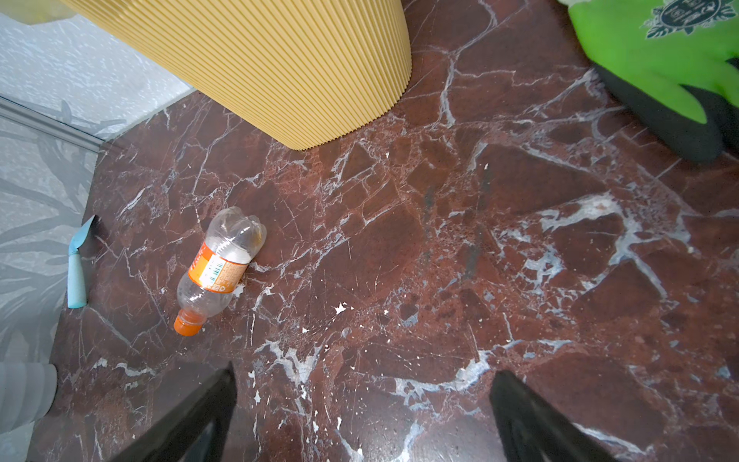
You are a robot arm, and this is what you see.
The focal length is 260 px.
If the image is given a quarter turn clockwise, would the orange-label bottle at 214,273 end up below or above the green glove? above
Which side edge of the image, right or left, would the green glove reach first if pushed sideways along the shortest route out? right
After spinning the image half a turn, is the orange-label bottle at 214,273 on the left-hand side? no
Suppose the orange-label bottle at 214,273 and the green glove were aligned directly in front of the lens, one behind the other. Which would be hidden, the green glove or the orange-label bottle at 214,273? the orange-label bottle
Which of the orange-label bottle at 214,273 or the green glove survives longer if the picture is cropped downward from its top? the orange-label bottle
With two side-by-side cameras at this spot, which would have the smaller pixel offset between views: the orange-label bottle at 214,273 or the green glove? the orange-label bottle
